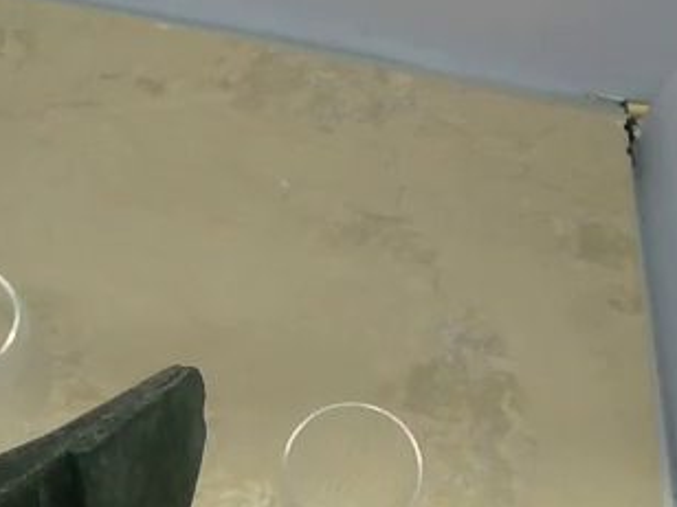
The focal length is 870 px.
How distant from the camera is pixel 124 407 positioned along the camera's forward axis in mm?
125

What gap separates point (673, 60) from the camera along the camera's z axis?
0.75 m

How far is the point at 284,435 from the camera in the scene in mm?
559

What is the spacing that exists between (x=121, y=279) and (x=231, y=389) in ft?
0.36

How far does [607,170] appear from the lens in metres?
0.72

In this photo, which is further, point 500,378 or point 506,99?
point 506,99

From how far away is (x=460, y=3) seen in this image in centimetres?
73.1

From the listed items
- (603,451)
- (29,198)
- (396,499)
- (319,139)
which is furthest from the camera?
(319,139)

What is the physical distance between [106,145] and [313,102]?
165 mm

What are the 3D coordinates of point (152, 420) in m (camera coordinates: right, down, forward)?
(-0.026, 0.024, 0.128)

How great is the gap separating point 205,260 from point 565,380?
0.27 meters

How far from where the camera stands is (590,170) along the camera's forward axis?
0.72 m

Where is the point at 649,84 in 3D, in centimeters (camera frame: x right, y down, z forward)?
(29.0, -15.9, 77.7)

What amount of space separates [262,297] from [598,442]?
255mm

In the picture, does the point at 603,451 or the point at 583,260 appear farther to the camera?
the point at 583,260

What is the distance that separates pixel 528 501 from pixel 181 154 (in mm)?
358

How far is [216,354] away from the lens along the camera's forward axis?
0.58m

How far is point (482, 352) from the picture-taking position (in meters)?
0.61

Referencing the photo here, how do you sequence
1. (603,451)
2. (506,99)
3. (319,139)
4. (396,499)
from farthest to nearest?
(506,99), (319,139), (603,451), (396,499)

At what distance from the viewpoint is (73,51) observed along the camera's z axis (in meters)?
0.71

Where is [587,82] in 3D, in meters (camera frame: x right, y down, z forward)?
(0.232, -0.160, 0.783)

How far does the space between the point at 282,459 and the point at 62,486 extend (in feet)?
1.51

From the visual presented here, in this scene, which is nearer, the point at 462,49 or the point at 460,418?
the point at 460,418
